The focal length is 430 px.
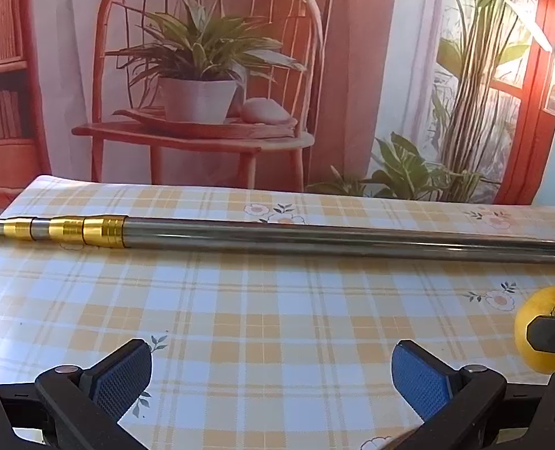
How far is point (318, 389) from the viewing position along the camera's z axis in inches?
10.38

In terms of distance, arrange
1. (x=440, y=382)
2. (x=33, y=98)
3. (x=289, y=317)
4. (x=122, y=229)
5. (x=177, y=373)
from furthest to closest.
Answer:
(x=33, y=98) → (x=122, y=229) → (x=289, y=317) → (x=177, y=373) → (x=440, y=382)

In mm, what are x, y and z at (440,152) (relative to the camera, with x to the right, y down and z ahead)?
(312, -140, 768)

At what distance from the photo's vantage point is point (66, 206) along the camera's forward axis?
1.440 feet

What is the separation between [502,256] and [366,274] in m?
0.153

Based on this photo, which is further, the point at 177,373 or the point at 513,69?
the point at 513,69

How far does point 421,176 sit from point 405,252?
45.7 cm

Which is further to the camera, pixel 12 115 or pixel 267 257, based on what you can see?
pixel 12 115

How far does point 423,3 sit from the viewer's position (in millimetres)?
626

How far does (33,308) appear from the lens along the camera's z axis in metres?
0.299

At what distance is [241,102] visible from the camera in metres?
0.735

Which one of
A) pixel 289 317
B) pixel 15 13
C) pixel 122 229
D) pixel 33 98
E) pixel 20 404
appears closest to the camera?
pixel 20 404

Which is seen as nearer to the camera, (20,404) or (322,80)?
(20,404)

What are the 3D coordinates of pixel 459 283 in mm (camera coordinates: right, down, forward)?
(169, 53, 368)

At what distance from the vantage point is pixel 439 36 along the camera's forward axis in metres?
0.656

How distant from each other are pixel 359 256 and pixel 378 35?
1.508 feet

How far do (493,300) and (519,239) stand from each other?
0.092 meters

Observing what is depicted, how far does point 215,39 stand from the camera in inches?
26.53

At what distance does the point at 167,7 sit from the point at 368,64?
35.7 centimetres

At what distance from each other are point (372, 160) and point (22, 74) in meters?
0.702

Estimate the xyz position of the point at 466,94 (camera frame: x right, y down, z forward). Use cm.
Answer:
(34.7, -24.3, 70.3)

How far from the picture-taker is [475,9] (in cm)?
62.0

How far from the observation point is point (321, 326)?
0.313 m
